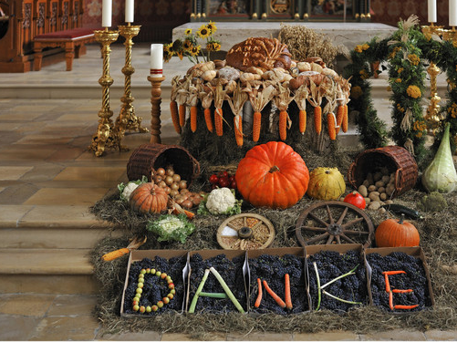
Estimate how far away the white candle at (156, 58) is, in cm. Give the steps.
Endpoints: (157, 43), (156, 77)
True span ≈ 25.5 cm
Apparent span = sqrt((157 - 156)^2 + (77 - 43)^2) = 34 px
Focal length ≈ 710 px
Depth = focal length * true span / apparent span = 710 * 25.5 / 34 = 532.5 cm
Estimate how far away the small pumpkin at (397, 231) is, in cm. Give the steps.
Endpoints: (374, 234), (419, 234)
True span ≈ 24.8 cm
Apparent span = 419 - 374 = 45 px
Depth = focal length * true span / apparent span = 710 * 24.8 / 45 = 391.3 cm
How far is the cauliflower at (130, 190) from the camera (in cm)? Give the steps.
Endpoints: (134, 182), (123, 199)
True span ≈ 12.9 cm
Apparent span = sqrt((134 - 123)^2 + (199 - 182)^2) = 20 px
Depth = focal length * true span / apparent span = 710 * 12.9 / 20 = 457.9 cm
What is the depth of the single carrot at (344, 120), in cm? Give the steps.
Endpoints: (343, 105), (343, 132)
True span ≈ 20.1 cm
Apparent span = 132 - 105 = 27 px
Depth = focal length * true span / apparent span = 710 * 20.1 / 27 = 528.6 cm
